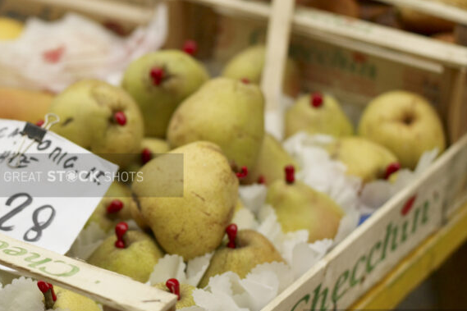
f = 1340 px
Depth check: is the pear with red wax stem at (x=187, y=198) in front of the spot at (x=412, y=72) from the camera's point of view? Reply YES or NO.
YES
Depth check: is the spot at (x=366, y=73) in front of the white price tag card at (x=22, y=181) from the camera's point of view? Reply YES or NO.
NO
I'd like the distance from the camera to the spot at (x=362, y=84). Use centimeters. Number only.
131.1
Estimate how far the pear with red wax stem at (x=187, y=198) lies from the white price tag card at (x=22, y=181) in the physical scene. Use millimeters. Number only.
127
